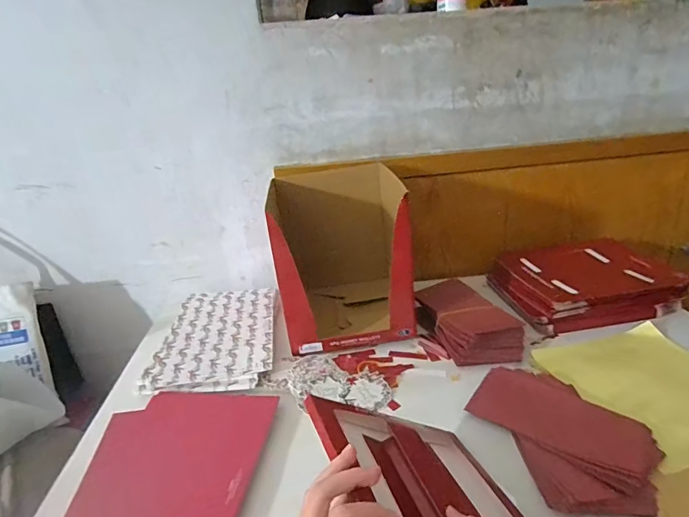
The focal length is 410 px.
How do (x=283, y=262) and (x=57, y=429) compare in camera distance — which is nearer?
(x=283, y=262)

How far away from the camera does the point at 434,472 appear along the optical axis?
39.4 cm

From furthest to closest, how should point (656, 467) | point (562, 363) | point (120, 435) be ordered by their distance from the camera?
point (562, 363) > point (120, 435) > point (656, 467)

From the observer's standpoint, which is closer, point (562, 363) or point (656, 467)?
point (656, 467)

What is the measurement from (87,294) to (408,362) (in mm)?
670

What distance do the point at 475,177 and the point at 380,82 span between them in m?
0.272

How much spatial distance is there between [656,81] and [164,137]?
40.12 inches

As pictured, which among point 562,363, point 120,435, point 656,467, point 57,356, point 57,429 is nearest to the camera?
point 656,467

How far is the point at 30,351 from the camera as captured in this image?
73.9 cm

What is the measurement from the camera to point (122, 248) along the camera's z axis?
851 millimetres

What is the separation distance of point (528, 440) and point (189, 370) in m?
0.461

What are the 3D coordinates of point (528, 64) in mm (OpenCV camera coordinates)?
(363, -383, 819)

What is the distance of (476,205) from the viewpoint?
0.893 metres

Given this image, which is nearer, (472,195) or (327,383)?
(327,383)

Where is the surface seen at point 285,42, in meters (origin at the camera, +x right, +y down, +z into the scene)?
(-0.105, -0.384, 0.738)

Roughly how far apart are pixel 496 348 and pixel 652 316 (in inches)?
12.09

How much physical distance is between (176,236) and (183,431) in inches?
17.66

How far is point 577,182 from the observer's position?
0.892 m

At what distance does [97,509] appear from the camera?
1.390 feet

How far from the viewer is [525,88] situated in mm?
817

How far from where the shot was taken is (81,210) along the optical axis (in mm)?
829

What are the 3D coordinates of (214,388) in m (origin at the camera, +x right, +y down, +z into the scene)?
(-0.184, 0.184, 0.587)

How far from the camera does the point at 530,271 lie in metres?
0.751
